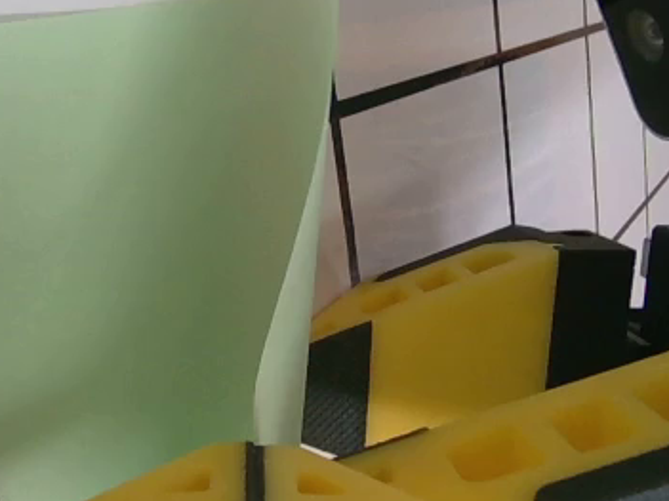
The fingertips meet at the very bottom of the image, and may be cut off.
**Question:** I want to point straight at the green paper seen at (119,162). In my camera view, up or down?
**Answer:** Up.

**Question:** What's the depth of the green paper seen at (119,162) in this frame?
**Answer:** 12 cm.

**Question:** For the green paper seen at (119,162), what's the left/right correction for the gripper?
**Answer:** Left 2 cm.

